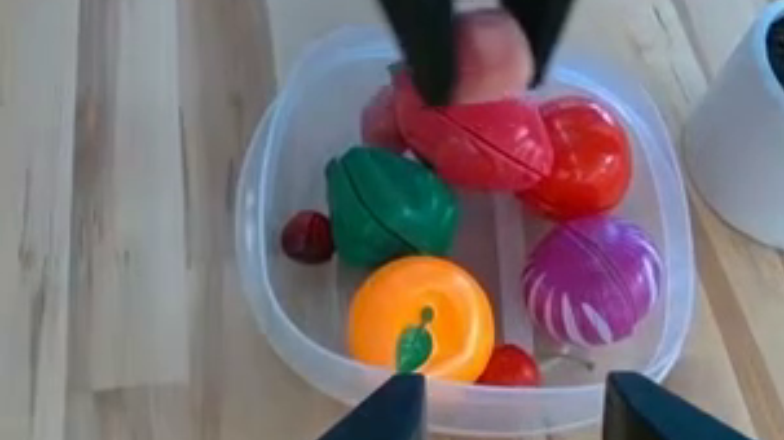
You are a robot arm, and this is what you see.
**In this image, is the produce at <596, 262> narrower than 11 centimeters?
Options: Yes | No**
Yes

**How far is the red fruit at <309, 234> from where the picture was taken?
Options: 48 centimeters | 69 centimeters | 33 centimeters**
33 centimeters

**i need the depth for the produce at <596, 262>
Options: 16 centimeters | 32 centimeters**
32 centimeters

